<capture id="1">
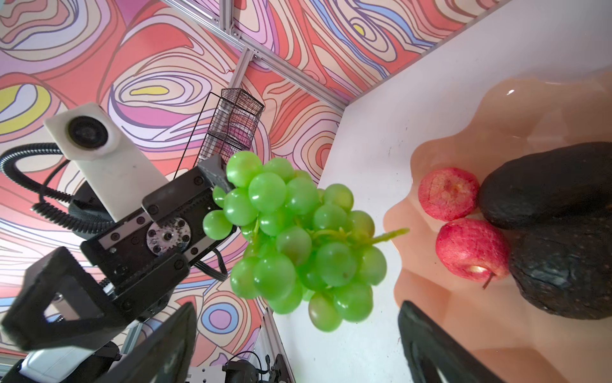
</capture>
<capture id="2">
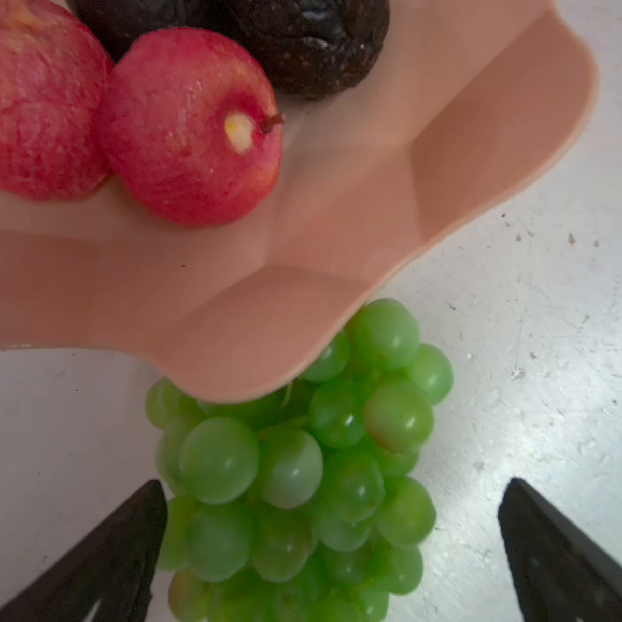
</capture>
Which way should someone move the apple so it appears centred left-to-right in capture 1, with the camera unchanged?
left
